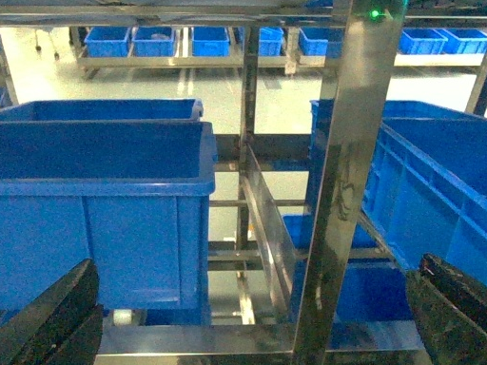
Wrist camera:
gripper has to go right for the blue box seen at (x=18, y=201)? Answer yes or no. no
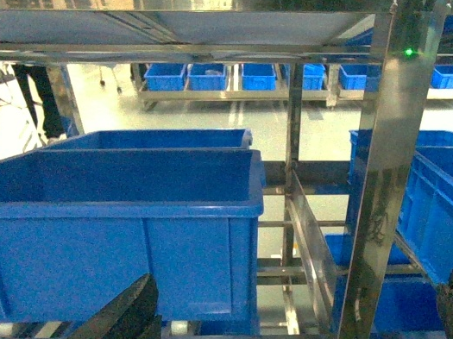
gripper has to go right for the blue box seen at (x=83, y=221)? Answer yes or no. no
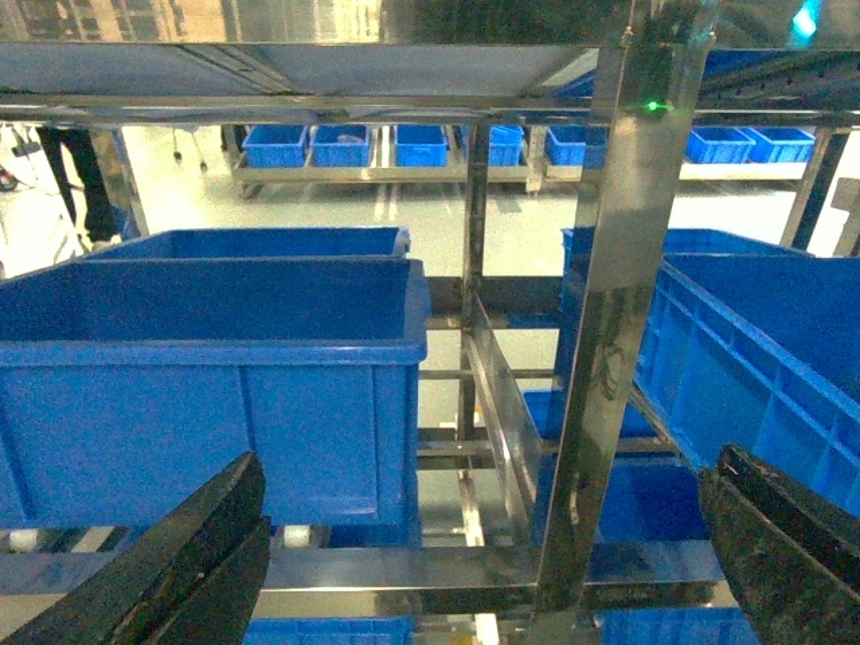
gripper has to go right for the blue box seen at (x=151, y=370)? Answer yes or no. no
